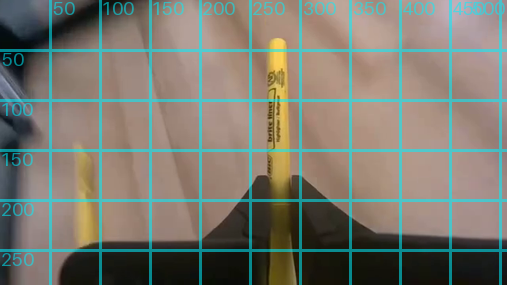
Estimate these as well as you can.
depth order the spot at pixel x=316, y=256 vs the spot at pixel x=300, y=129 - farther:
the spot at pixel x=300, y=129
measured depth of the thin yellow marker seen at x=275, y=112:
106 mm
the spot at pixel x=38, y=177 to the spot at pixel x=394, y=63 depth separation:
51 mm
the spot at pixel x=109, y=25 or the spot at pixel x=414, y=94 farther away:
the spot at pixel x=109, y=25
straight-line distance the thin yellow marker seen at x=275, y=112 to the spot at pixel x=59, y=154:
316 mm
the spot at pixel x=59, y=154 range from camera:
307 mm
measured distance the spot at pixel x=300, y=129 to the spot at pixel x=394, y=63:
114 mm
